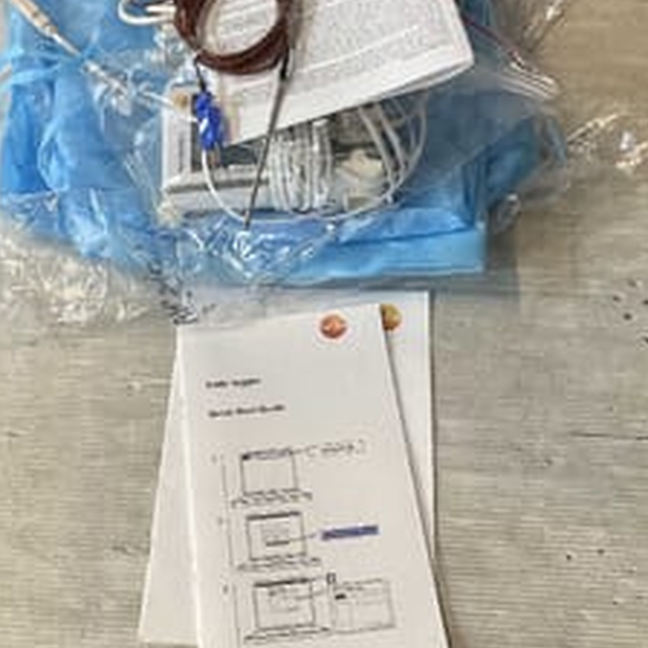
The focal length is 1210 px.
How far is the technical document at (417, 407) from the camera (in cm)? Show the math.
Edge pixels: (426, 292), (141, 641)
Actual size ≈ 23.7 cm
Apparent size = √((426 − 141)² + (641 − 292)²) = 451 px
Depth = focal length × actual size / apparent size = 1210 × 23.7 / 451 = 63.6 cm
